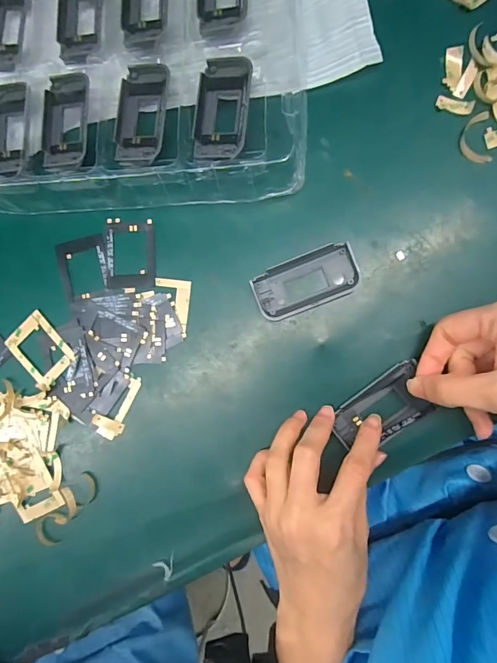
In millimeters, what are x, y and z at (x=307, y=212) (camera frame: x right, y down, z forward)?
(43, -88, 309)

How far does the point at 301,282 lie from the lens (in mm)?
305

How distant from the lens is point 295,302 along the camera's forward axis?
30.4 cm

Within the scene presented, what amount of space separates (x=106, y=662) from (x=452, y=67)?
68.6cm

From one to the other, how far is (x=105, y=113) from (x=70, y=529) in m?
0.32

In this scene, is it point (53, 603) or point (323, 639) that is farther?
point (53, 603)

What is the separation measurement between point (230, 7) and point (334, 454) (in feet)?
1.11

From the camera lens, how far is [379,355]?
30.3 cm

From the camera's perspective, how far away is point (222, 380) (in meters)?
0.31

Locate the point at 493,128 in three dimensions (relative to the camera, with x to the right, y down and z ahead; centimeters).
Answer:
(17.1, -14.2, 30.1)

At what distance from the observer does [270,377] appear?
306 millimetres

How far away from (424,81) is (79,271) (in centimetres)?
29.2

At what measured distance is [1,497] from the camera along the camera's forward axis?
1.012 feet

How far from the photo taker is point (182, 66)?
0.990ft

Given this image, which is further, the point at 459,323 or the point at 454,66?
the point at 454,66

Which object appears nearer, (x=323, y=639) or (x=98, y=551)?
(x=323, y=639)

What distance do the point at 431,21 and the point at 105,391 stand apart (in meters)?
0.36

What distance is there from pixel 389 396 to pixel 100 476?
9.12 inches

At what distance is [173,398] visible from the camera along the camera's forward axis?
309mm

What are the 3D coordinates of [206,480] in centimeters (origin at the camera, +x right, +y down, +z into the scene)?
(-3.3, 11.5, 30.4)

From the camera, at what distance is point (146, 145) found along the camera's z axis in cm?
30.1
